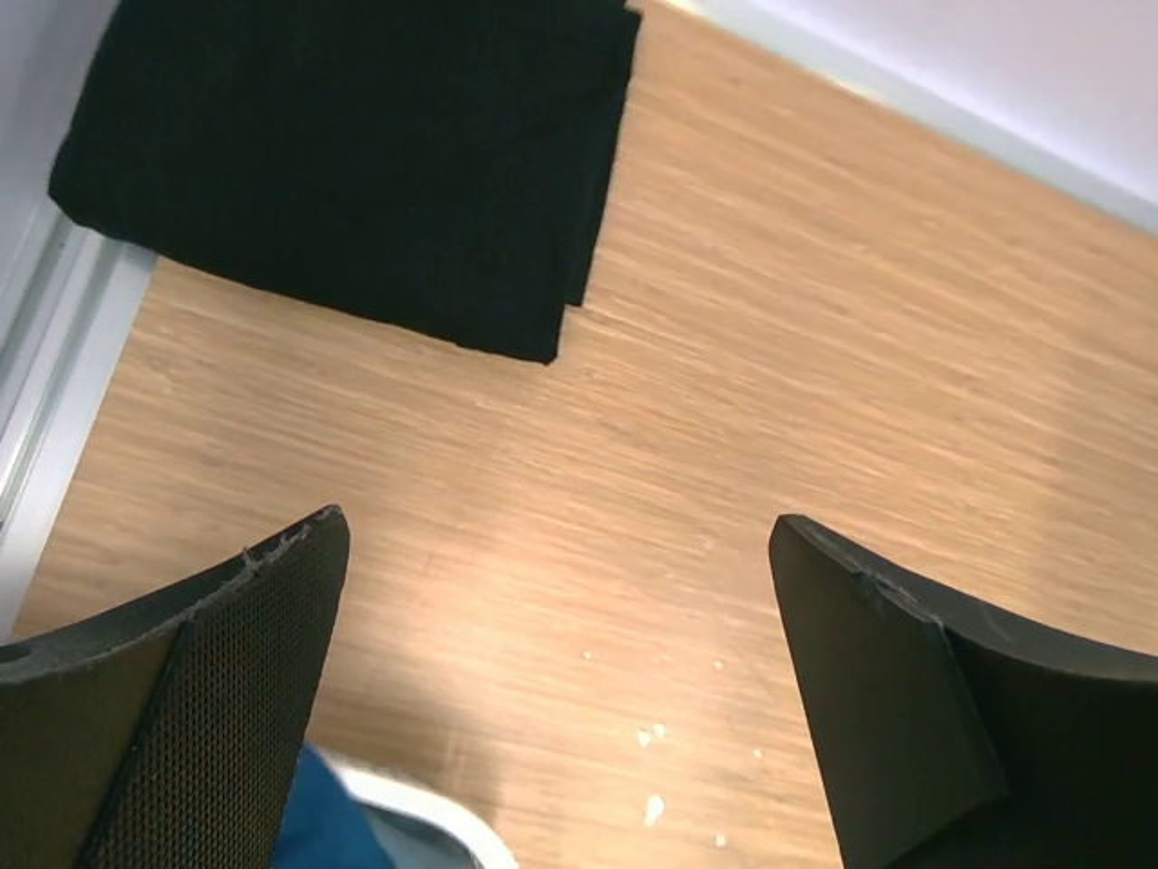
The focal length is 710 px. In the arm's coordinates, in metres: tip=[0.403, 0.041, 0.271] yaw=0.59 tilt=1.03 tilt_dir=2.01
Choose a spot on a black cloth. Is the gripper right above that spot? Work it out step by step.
Black cloth: pixel (388, 162)
Where the gripper would land: (458, 529)
Gap right in the image ≈ -0.045 m
Gap up in the image ≈ 0.195 m
Image right, in the arm's axes = (cos(yaw), sin(yaw)) = (cos(0.59), sin(0.59)) = (0.831, 0.556)
Image up, in the arm's axes = (-sin(yaw), cos(yaw)) = (-0.556, 0.831)
Move = gap right × image right + gap up × image up = -0.045 × (0.831, 0.556) + 0.195 × (-0.556, 0.831) = (-0.146, 0.137) m
New position = tip + move = (0.403, 0.041) + (-0.146, 0.137) = (0.257, 0.178) m
Length of the move = √((-0.146)² + 0.137²) = 0.200 m
Lined up (within 0.02 m)? 0.200 ≥ 0.02, so no
